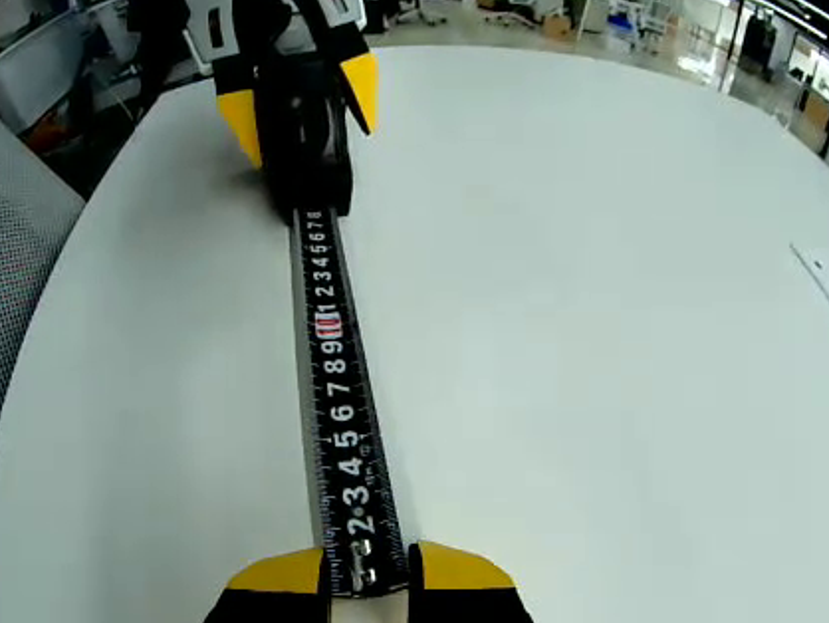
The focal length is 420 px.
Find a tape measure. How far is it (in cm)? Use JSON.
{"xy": [363, 548], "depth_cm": 11.3}
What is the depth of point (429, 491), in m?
0.138
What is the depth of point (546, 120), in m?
0.292
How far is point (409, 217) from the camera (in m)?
0.221
